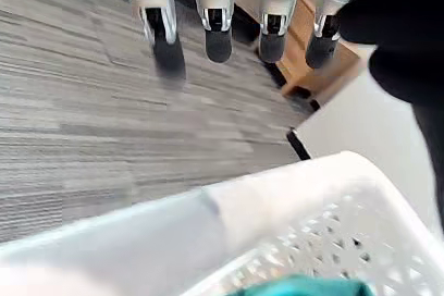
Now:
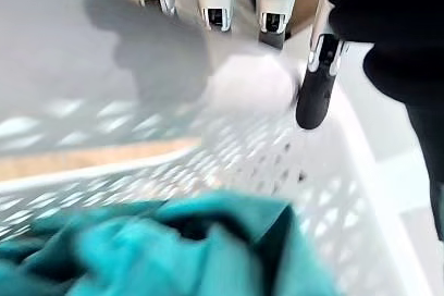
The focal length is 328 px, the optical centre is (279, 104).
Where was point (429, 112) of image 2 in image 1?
on the gripper
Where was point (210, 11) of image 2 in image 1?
on the gripper
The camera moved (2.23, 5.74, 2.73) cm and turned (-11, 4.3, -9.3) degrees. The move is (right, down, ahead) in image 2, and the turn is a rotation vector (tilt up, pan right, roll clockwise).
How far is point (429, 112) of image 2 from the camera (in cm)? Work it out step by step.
Same point in image 1: it moves with the camera, so can't triangulate
Depth ≈ 5.7 cm
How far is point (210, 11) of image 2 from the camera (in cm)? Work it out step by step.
Same point in image 1: it moves with the camera, so can't triangulate
Depth ≈ 14.5 cm
